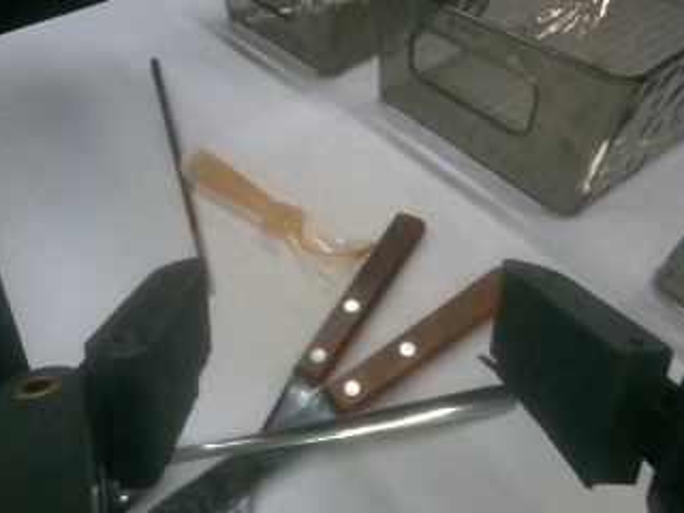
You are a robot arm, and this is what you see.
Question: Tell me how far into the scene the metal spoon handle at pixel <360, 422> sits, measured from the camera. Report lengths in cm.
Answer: 17.2 cm.

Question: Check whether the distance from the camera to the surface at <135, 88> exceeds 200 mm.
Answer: Yes.

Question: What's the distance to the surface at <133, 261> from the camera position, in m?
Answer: 0.235 m.

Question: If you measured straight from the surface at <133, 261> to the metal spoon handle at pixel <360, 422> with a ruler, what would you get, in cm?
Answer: 14.4 cm.

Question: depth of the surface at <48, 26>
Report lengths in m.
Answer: 0.414 m.

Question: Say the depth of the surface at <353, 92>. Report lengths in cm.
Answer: 32.1 cm.

